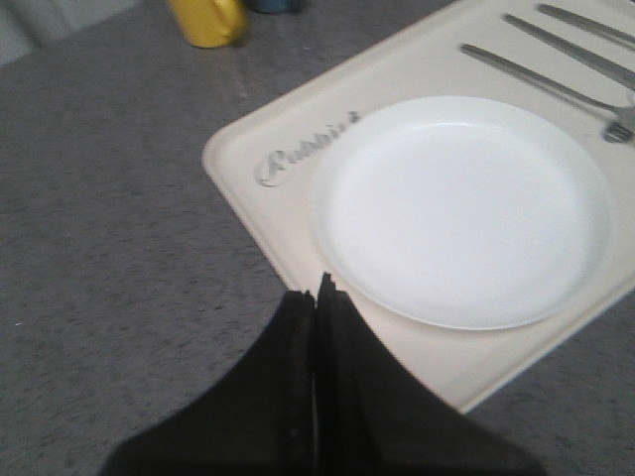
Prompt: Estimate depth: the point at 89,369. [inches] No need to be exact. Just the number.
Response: 12

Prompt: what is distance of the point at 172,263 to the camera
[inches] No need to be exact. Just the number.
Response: 13

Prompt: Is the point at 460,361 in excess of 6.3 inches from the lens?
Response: Yes

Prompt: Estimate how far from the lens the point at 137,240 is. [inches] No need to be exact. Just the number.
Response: 14

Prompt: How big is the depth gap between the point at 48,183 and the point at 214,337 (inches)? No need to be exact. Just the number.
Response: 4

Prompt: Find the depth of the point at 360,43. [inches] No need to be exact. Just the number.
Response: 18

